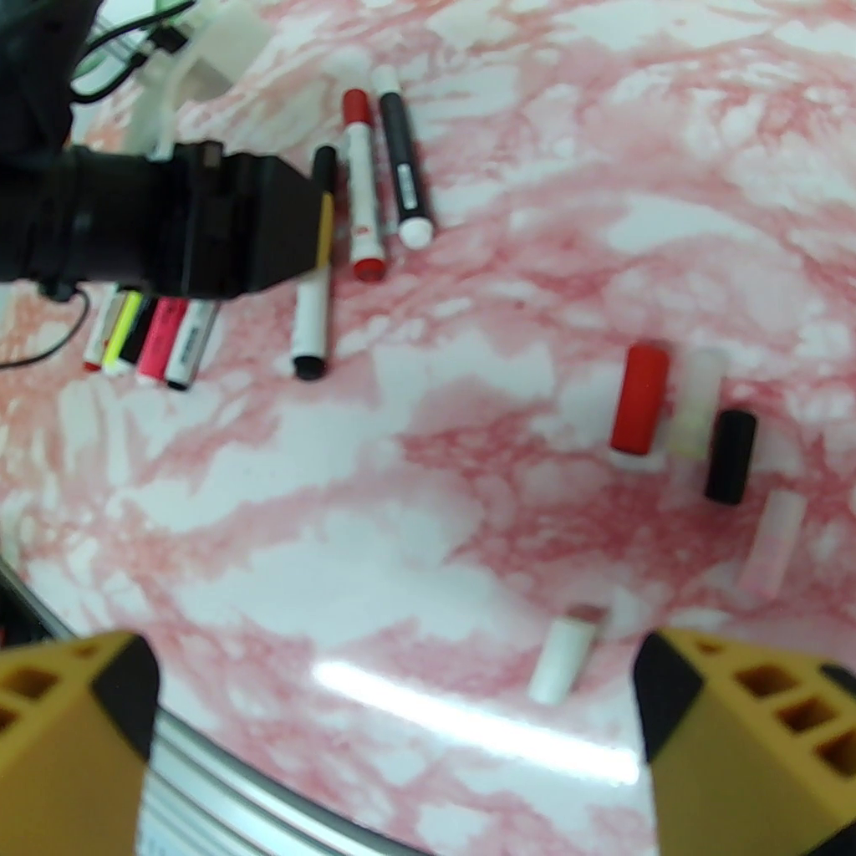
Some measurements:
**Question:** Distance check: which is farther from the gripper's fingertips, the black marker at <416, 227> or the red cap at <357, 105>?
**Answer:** red cap

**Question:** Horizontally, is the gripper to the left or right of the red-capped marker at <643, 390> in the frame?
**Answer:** left

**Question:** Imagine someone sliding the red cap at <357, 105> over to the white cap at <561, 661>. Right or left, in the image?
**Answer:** right

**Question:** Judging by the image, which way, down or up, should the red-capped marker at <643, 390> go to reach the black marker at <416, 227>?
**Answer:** up

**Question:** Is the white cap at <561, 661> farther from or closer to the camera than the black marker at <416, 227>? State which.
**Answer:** closer

